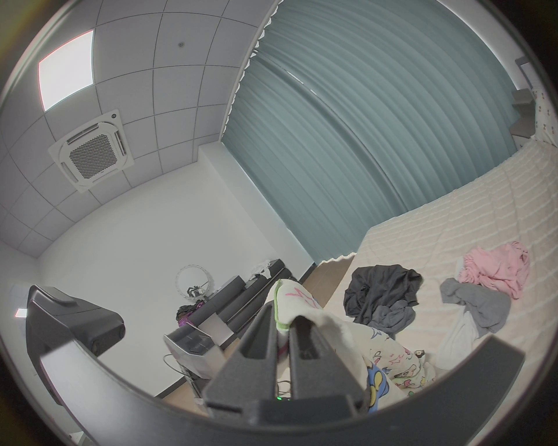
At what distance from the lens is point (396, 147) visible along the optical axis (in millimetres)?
1013

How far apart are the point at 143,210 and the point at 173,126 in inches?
53.66

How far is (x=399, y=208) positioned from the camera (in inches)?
48.24

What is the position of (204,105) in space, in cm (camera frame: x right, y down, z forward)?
(-106.1, -167.6, 166.5)

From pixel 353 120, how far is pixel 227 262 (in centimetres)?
241.9

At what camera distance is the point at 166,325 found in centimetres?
149.8

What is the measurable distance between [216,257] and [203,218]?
677mm

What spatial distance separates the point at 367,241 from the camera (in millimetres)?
1126

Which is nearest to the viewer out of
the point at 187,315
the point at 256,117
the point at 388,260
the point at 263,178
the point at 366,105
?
the point at 388,260

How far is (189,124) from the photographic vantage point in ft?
5.847

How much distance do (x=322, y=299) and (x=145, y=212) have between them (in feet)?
9.276

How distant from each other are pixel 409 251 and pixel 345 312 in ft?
1.592

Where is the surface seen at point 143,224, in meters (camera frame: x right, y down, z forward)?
(-2.090, 0.012, 1.832)

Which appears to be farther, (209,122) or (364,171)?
(209,122)

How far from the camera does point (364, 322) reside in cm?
47.6

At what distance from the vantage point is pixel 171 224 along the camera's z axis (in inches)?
80.54

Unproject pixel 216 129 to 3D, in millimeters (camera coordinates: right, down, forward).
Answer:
(-1096, -1647, 2273)

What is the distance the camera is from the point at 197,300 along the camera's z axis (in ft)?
5.980

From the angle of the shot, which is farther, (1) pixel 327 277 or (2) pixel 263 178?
(2) pixel 263 178

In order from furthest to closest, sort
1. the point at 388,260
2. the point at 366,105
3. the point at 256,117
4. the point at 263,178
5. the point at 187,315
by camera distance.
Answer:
1. the point at 263,178
2. the point at 256,117
3. the point at 187,315
4. the point at 366,105
5. the point at 388,260

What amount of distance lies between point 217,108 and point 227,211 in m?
1.697

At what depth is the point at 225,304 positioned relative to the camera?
5.685 feet

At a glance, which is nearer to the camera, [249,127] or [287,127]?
[287,127]
